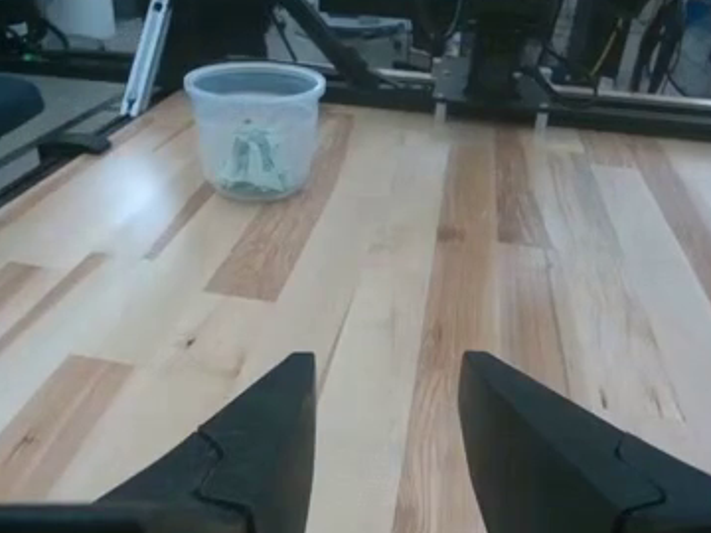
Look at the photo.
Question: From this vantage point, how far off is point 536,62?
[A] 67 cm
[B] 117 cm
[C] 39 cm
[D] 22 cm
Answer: [A]

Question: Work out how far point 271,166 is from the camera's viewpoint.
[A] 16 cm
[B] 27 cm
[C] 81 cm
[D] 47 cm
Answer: [D]

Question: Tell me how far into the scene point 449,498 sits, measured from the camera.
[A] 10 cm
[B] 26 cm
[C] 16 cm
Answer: [B]

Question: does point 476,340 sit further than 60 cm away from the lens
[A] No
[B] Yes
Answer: [A]

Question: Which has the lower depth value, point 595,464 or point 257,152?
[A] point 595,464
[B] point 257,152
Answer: [A]

